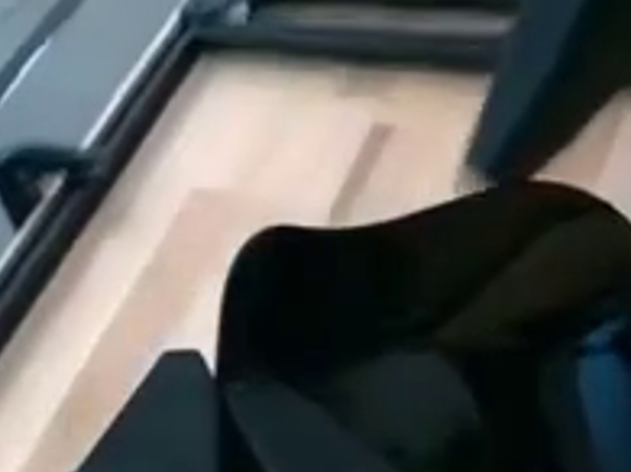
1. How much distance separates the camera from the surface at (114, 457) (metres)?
About 0.080 metres
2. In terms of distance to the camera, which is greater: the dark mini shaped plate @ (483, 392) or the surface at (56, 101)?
The surface at (56, 101)
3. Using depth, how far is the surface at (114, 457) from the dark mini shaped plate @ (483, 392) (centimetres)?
About 6.9 centimetres
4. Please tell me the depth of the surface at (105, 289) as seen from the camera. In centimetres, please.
About 58.5 centimetres
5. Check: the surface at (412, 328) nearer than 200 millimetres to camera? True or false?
True
